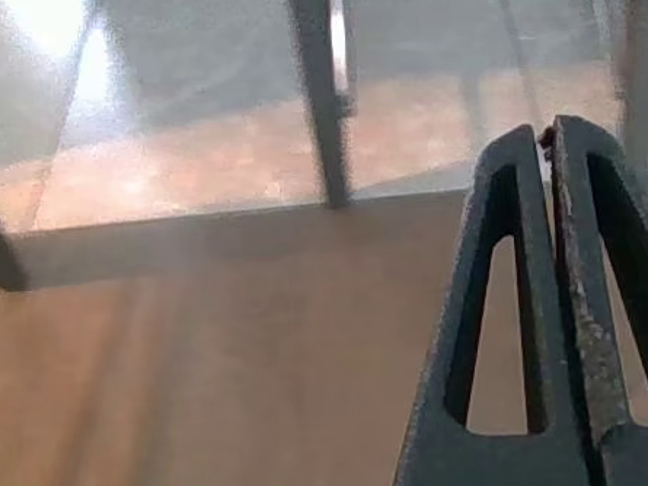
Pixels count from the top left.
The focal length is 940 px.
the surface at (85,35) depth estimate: 137.9 cm
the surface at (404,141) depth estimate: 113.7 cm
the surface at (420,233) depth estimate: 102.6 cm
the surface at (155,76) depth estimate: 129.1 cm
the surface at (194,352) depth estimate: 95.5 cm
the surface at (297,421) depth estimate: 88.3 cm
